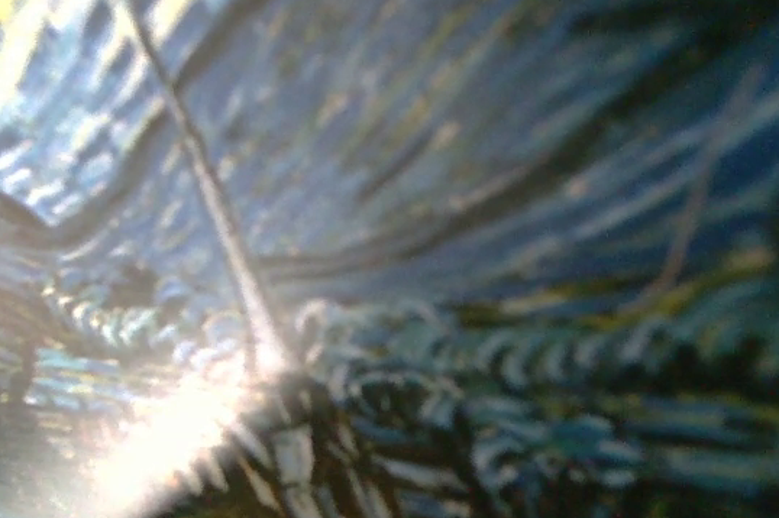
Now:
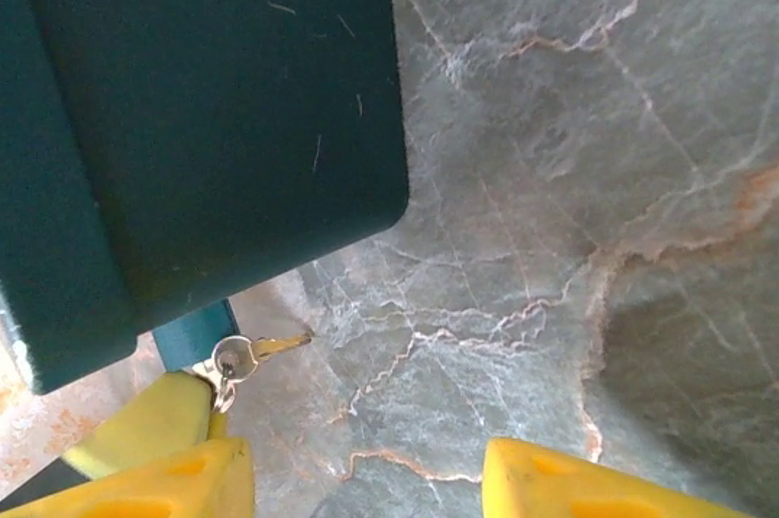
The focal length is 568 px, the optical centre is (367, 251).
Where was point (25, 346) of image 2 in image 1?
moved
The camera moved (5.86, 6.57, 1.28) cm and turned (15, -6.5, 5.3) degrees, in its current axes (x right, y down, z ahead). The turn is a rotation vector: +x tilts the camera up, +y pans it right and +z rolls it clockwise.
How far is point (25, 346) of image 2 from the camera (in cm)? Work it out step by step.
Same point in image 1: it moved, so can't triangulate
Depth by eye ≈ 7.6 cm
